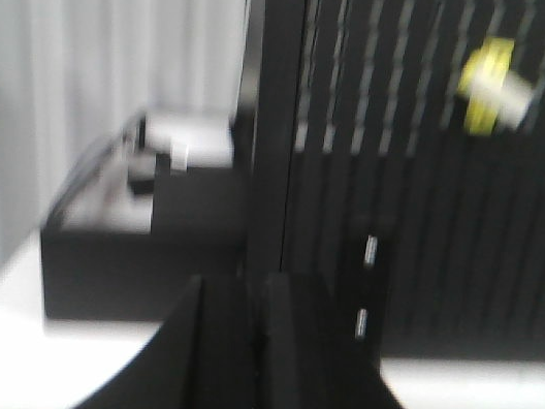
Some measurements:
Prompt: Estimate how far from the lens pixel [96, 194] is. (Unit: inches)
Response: 17.1 in

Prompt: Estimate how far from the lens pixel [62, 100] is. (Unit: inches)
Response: 38.1 in

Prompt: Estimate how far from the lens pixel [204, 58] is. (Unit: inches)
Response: 37.8 in

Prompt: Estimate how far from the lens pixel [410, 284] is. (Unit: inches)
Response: 12.4 in

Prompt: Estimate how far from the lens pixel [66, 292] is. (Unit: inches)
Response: 13.0 in

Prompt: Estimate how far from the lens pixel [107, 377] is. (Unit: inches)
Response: 12.0 in

